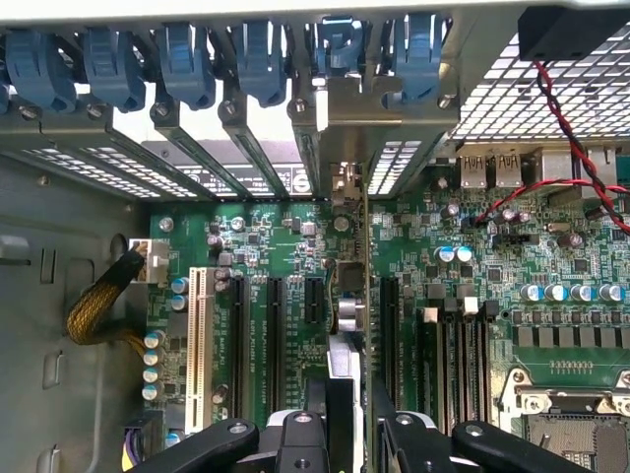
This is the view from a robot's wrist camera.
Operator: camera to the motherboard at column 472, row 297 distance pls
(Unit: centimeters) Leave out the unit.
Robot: 19.3
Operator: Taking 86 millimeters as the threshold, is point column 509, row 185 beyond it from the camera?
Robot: Yep.
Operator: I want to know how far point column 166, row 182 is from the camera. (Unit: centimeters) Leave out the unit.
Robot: 18.2
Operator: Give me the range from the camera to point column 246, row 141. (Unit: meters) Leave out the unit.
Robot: 0.125
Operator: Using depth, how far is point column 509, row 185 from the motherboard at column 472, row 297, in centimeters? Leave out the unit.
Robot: 6.1
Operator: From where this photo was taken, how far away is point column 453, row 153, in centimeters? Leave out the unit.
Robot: 19.1
